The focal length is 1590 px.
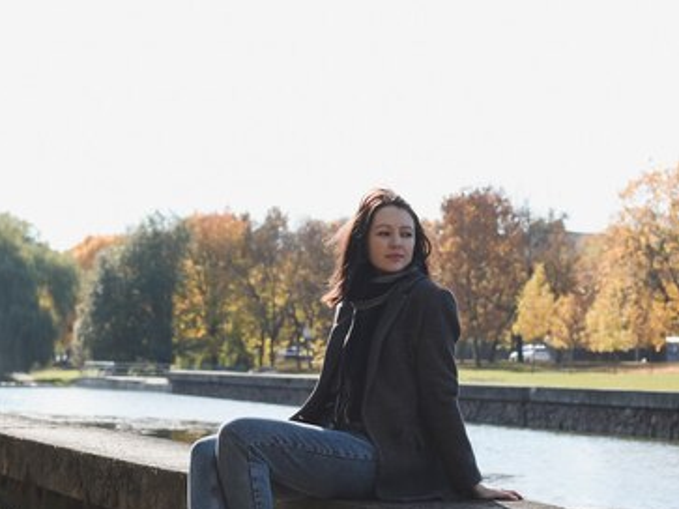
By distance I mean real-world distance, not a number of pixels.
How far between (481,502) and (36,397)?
176ft

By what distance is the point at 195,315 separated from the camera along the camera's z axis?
77.7m

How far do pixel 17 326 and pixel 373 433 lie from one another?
61.1 metres

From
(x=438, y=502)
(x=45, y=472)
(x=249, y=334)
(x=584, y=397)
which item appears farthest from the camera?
(x=249, y=334)

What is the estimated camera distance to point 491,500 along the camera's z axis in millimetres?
5059

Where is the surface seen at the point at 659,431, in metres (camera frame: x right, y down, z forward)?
(7.15, 3.95, 35.78)

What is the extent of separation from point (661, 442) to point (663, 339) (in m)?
26.9

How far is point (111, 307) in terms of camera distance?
75.8m

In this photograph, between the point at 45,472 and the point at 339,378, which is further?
the point at 45,472

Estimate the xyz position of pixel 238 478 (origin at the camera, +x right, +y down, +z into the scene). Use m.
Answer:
(-0.32, 0.71, 5.00)

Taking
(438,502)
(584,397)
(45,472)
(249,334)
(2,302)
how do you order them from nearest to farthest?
(438,502)
(45,472)
(584,397)
(2,302)
(249,334)

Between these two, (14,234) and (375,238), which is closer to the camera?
(375,238)

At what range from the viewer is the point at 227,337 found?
7873 centimetres

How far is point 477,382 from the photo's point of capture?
156 feet

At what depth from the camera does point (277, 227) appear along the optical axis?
3081 inches

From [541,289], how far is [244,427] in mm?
69902

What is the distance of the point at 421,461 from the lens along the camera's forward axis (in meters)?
5.09

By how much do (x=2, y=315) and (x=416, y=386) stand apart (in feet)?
201

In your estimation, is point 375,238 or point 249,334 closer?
point 375,238

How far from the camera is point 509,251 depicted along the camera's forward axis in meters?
74.6

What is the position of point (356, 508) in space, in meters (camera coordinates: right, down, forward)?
(0.05, 0.79, 4.96)

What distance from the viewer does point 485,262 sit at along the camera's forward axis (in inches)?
2909

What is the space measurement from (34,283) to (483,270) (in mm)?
20870
